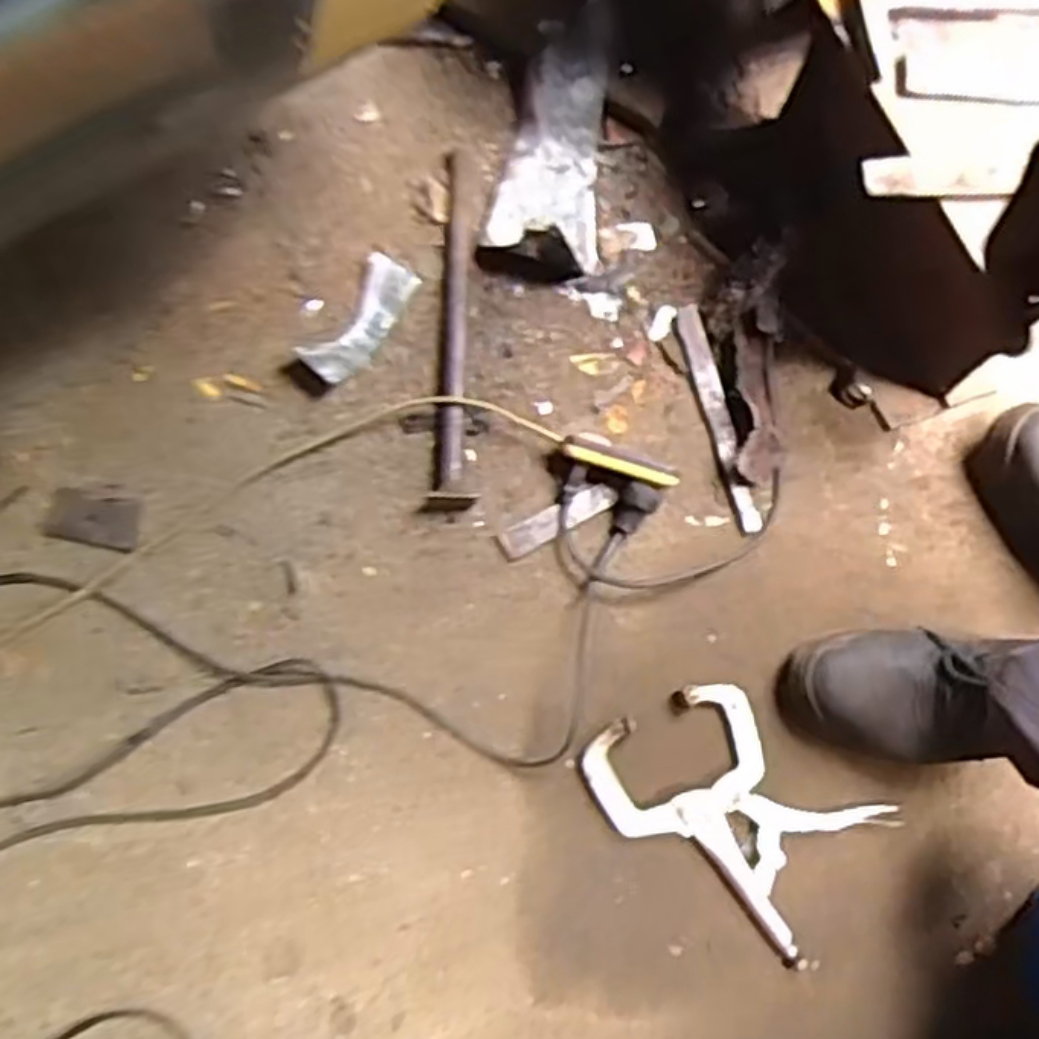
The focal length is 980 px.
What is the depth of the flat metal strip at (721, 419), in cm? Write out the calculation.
Endpoints: (683, 307), (751, 535)
Physical span: about 23.2 cm
Apparent span = sqrt((751 - 683)^2 + (535 - 307)^2) = 238 px
Depth = focal length * physical span / apparent span = 980 * 23.2 / 238 = 95.5 cm
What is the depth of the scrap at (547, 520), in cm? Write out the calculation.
Endpoints: (500, 549), (614, 491)
Physical span: about 12.2 cm
Apparent span = sqrt((614 - 500)^2 + (549 - 491)^2) = 128 px
Depth = focal length * physical span / apparent span = 980 * 12.2 / 128 = 93.4 cm
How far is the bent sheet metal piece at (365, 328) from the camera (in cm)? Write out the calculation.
Endpoints: (403, 265), (315, 377)
Physical span: about 13.8 cm
Apparent span = sqrt((403 - 315)^2 + (377 - 265)^2) = 142 px
Depth = focal length * physical span / apparent span = 980 * 13.8 / 142 = 95.2 cm
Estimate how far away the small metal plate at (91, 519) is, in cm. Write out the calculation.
Endpoints: (46, 510), (140, 528)
Physical span: about 9.0 cm
Apparent span = sqrt((140 - 46)^2 + (528 - 510)^2) = 96 px
Depth = focal length * physical span / apparent span = 980 * 9.0 / 96 = 91.9 cm
